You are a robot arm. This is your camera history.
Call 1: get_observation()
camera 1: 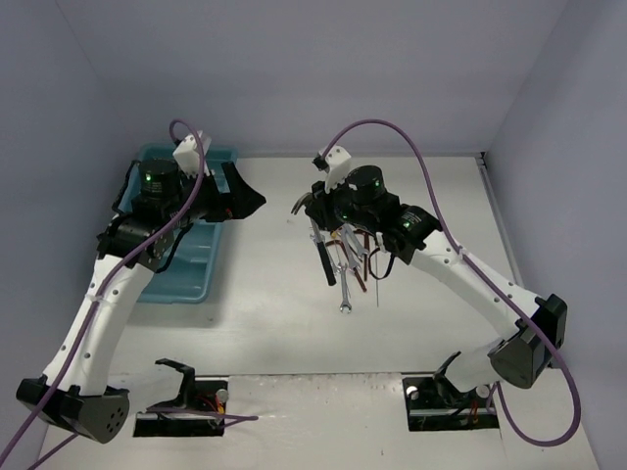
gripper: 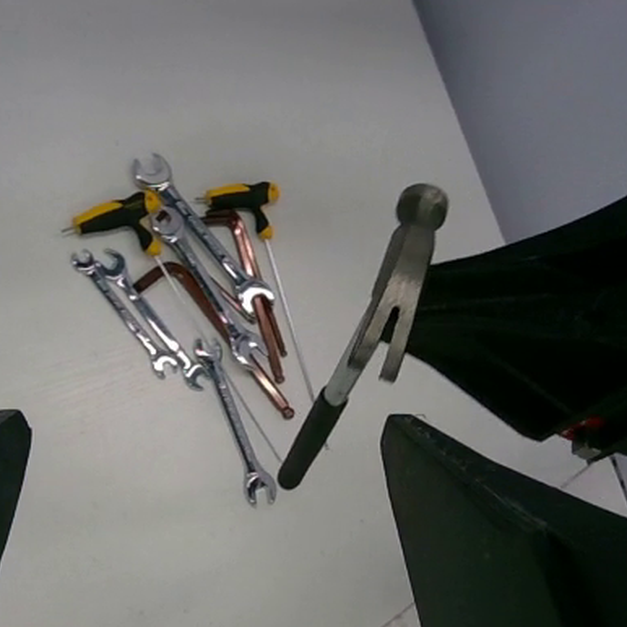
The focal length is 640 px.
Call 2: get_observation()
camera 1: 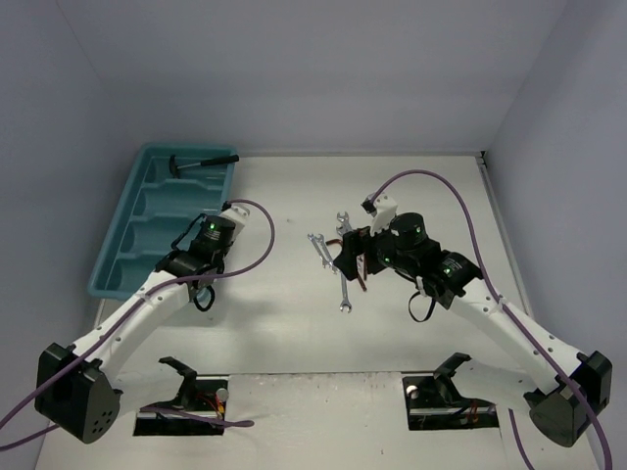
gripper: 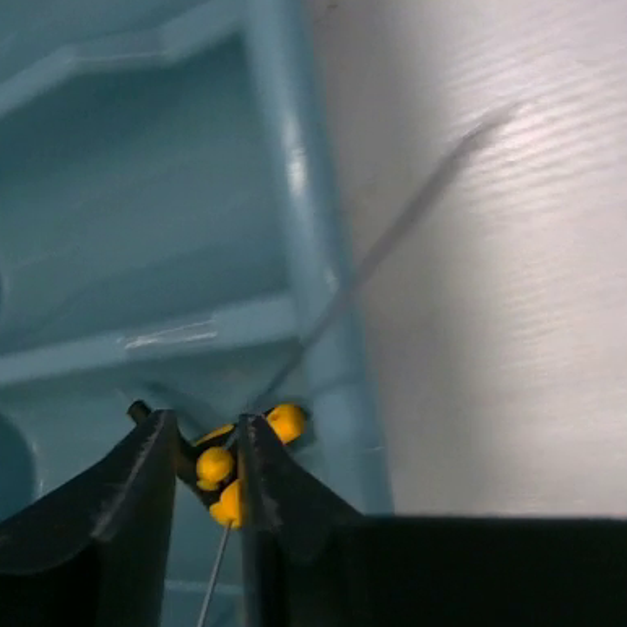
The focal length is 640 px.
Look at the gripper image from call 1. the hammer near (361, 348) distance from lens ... 216 millimeters
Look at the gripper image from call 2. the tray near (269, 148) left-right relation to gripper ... right
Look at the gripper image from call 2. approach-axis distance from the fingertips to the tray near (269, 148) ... 92 millimeters
